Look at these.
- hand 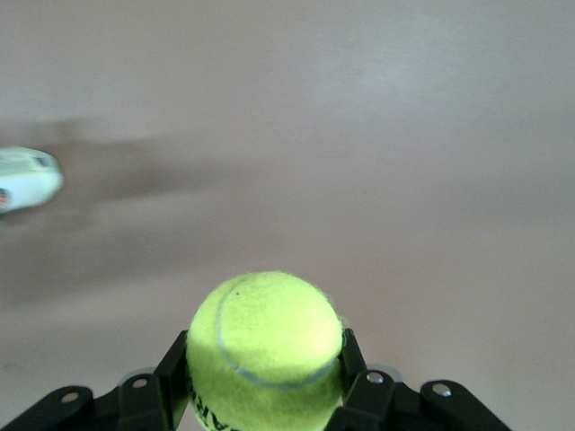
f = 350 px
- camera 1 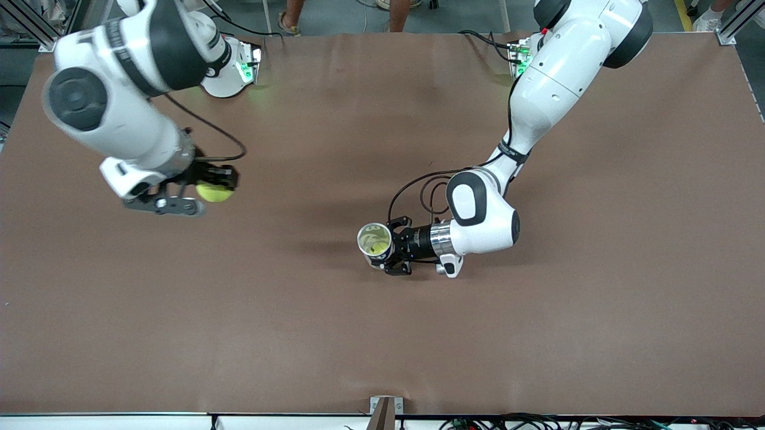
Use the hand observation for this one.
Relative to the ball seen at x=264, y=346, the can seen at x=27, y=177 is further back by 0.260m.
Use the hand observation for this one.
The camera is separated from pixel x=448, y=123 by 0.463m.
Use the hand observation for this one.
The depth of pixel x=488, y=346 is 0.558m.
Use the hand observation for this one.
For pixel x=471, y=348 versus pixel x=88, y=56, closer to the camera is pixel x=88, y=56.
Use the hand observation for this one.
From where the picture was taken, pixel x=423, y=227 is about 0.501m away.
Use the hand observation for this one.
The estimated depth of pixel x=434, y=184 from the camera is 0.485m.
